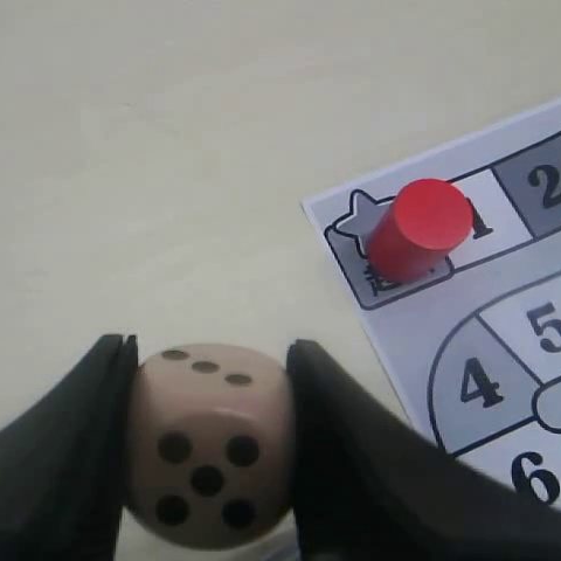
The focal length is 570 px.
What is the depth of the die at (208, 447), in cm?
10.1
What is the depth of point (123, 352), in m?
0.105
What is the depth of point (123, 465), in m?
0.107
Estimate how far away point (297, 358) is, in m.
0.109
